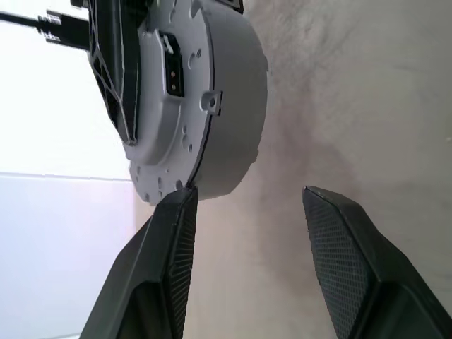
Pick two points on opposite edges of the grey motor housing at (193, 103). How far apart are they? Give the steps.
Real size ≈ 4.9 cm
Edges: (140, 96), (264, 113)
Apparent size = sqrt((264 - 140)^2 + (113 - 96)^2) = 125 px
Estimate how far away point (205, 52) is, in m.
0.088
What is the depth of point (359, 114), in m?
0.153
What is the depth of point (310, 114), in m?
0.187
